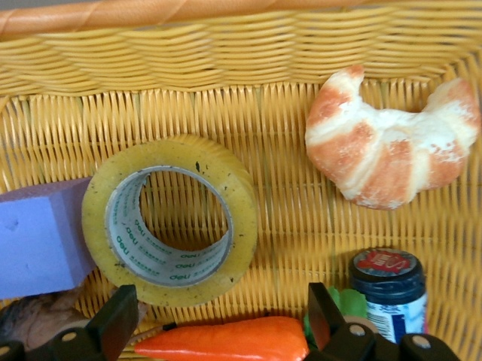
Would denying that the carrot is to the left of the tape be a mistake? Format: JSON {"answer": "no"}
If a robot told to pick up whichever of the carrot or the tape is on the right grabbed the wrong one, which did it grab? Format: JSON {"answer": "the tape"}
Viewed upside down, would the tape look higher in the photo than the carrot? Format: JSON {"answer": "no"}
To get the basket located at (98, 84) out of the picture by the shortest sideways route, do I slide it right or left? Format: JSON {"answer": "left"}
